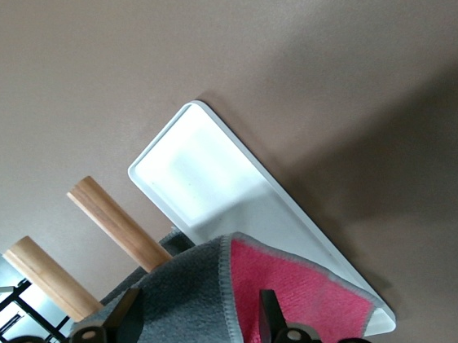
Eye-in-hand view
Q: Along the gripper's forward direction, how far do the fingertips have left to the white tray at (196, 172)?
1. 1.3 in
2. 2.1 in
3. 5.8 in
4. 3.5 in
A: 4
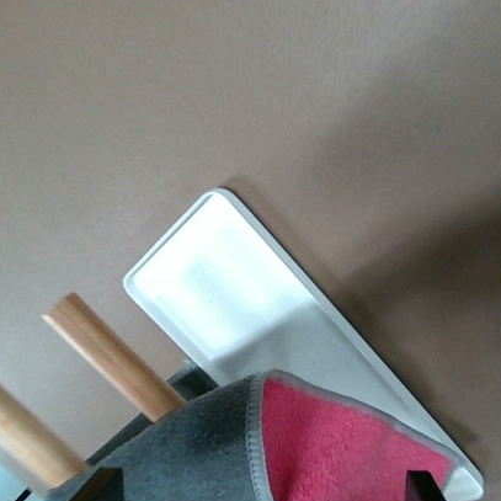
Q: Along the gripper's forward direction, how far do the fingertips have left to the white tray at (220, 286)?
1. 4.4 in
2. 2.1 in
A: 1
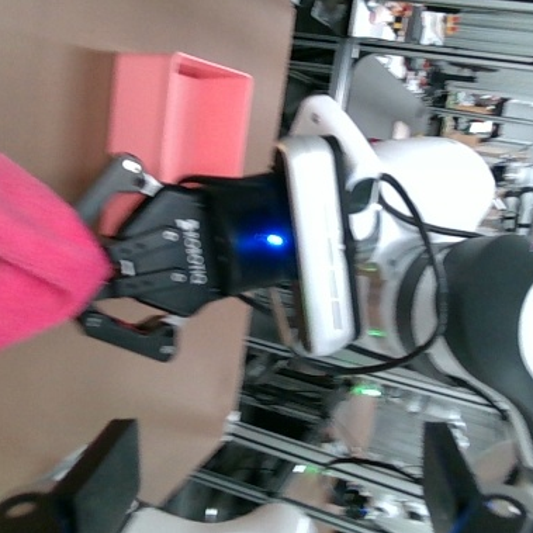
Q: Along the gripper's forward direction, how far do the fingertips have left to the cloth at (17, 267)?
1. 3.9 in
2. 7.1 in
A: 1
